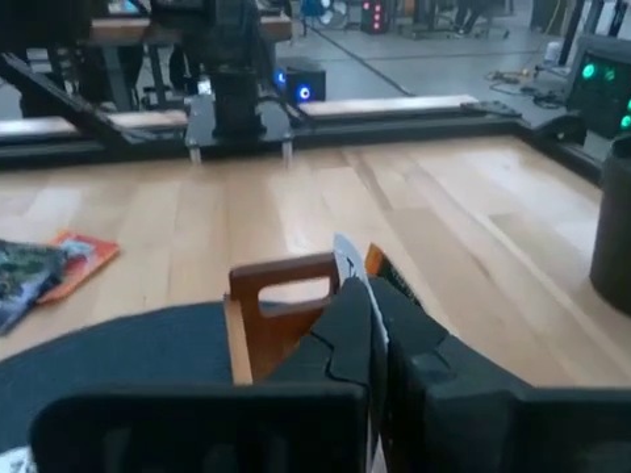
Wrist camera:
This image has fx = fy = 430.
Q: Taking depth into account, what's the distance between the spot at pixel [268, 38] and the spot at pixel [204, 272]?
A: Straight line: 28.9 centimeters.
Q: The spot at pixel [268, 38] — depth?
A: Estimated at 47.1 centimeters.
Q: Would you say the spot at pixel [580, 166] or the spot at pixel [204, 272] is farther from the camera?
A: The spot at pixel [580, 166] is the farther one.
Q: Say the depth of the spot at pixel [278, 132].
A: Close to 50.8 centimeters.
